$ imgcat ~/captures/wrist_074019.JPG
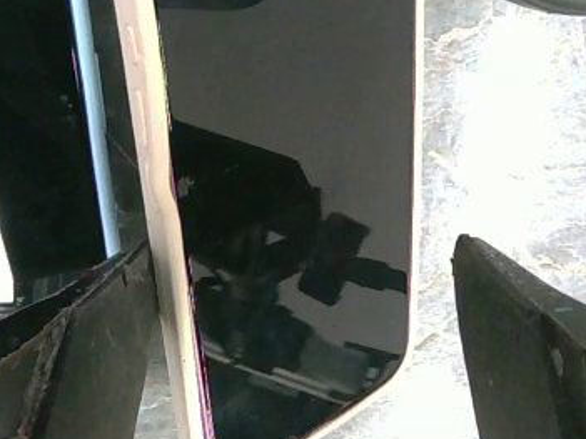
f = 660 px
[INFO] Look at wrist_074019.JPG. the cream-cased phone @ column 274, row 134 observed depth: 145 mm
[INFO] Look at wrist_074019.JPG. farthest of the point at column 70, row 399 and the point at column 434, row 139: the point at column 434, row 139
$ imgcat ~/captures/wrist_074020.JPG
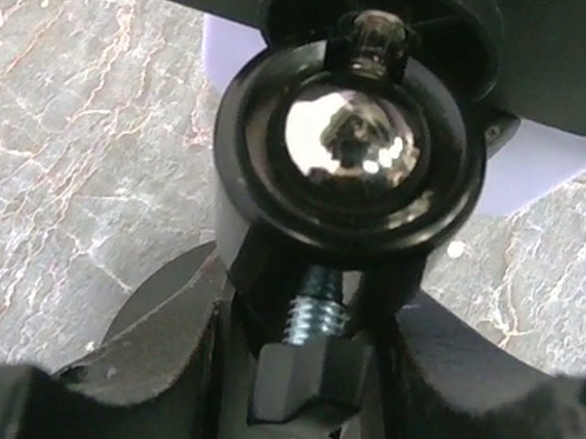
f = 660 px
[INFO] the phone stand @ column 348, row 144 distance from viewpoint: 72 mm
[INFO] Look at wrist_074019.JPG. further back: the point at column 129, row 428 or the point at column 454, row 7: the point at column 454, row 7
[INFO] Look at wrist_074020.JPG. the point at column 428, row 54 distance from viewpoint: 75 mm
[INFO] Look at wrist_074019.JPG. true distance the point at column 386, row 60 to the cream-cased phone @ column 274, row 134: 34 mm
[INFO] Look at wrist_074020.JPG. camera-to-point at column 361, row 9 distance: 73 mm
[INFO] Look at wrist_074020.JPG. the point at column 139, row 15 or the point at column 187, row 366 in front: the point at column 187, row 366
